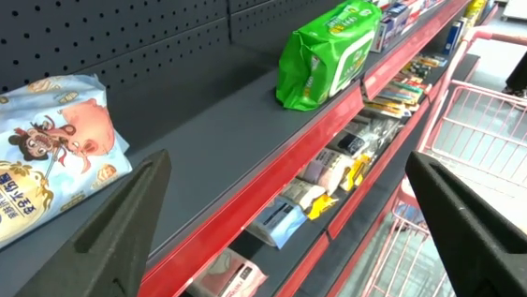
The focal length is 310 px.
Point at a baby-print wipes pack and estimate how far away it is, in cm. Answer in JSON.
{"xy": [29, 160], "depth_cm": 27.2}
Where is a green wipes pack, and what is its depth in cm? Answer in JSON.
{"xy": [329, 51], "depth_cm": 39.5}
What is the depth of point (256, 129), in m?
0.421
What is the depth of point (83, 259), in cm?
7.7
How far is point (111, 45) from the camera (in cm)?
48.8
